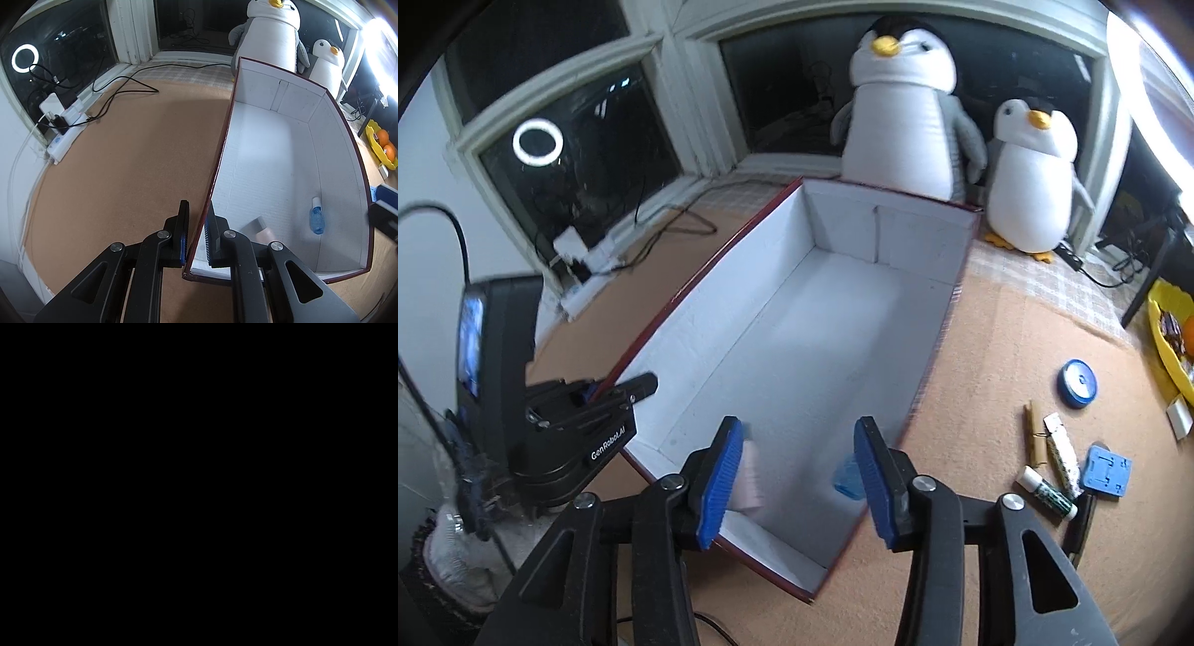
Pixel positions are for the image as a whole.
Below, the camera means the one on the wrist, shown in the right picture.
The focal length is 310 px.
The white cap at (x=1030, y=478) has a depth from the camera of seventeen centimetres.
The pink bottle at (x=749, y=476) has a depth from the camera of twenty-three centimetres.
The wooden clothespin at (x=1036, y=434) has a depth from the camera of nineteen centimetres.
